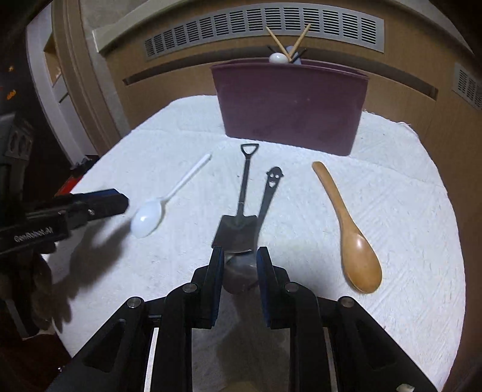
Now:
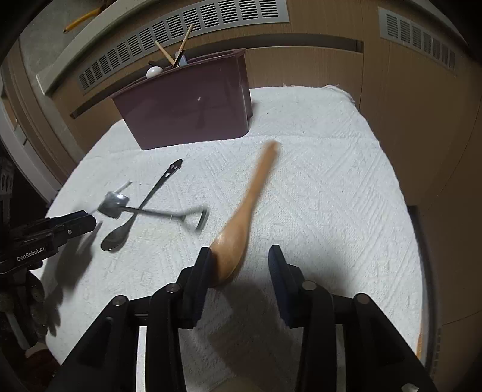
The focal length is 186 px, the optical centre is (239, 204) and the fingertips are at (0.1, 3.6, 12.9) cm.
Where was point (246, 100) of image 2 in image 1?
[358, 123]
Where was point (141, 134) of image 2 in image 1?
[233, 118]
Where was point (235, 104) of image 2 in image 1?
[351, 123]
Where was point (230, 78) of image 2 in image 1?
[357, 98]
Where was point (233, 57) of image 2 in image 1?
[366, 80]
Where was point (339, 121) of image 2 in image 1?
[419, 164]
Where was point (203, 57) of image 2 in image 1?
[317, 62]
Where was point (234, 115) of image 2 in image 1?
[346, 134]
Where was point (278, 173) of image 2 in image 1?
[386, 203]
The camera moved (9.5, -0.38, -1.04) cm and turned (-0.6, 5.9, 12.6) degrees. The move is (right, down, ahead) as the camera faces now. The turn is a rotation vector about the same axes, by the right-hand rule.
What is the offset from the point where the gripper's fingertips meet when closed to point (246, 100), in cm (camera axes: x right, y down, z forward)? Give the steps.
Same point in image 1: (358, 123)
Lens distortion: too large to triangulate
Depth ≈ 21.9 cm
Right of the camera ≈ 0.9 cm
Down from the camera ≈ -13.7 cm
Offset = (right, down, depth) − fingertips = (0.9, -13.7, 21.9) − (0.1, 3.6, 12.9) = (0.8, -17.3, 9.0) cm
Between the fingers? no
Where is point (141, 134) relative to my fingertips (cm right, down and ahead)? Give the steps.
Same point in image 1: (233, 118)
Lens distortion: too large to triangulate
Depth ≈ 23.5 cm
Right of the camera ≈ -14.8 cm
Down from the camera ≈ -10.5 cm
Offset = (right, down, depth) − fingertips = (-14.8, -10.5, 23.5) − (0.1, 3.6, 12.9) = (-14.9, -14.1, 10.6) cm
Between the fingers? no
